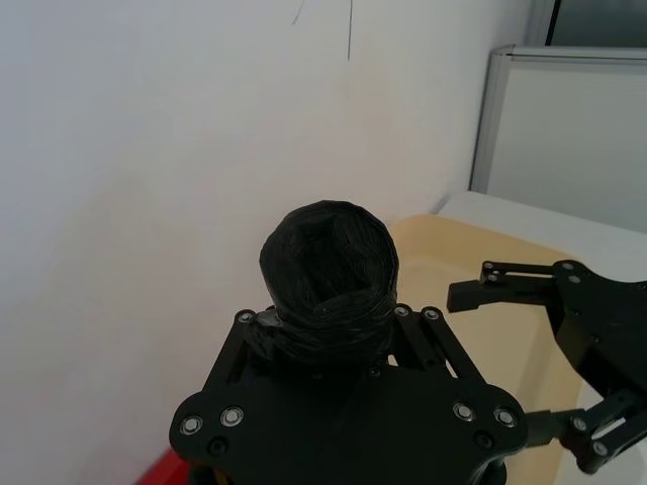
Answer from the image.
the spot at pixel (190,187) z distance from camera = 265 millimeters.
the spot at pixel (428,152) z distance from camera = 602 millimeters.
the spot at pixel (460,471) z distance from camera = 91 millimeters.
